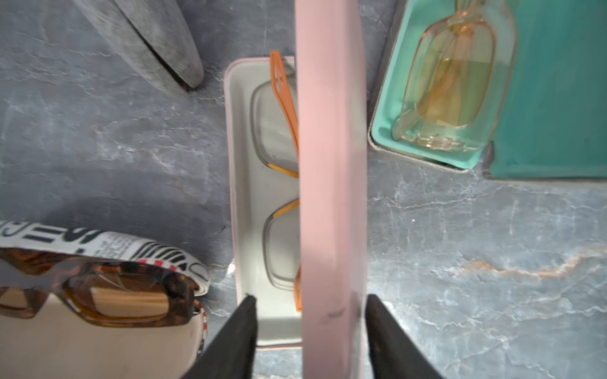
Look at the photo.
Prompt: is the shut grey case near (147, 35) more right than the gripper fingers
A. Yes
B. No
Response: B

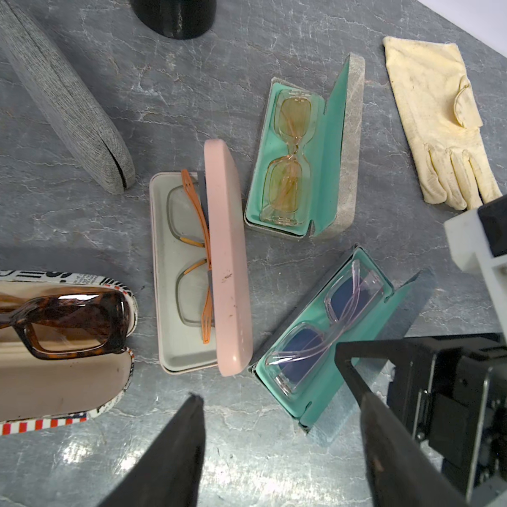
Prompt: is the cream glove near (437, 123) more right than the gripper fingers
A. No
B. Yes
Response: B

